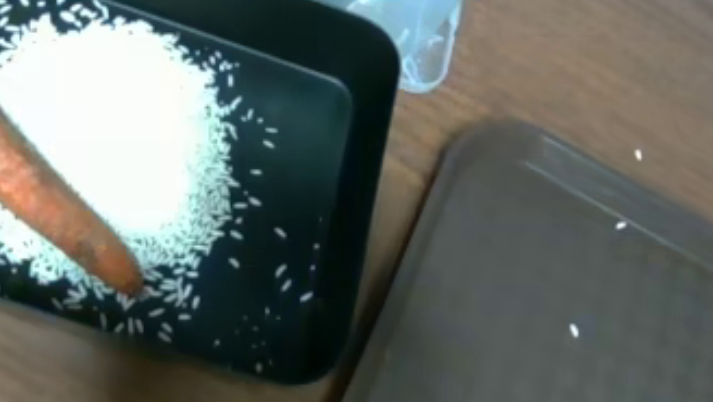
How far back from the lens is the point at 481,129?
16 inches
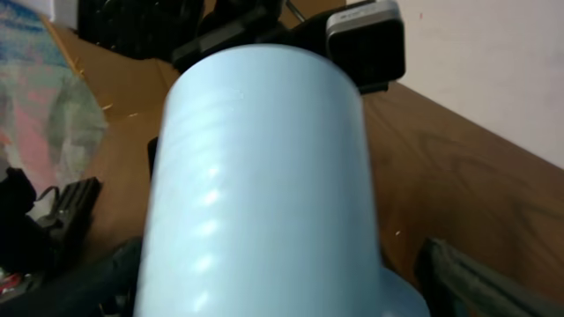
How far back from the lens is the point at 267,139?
3 inches
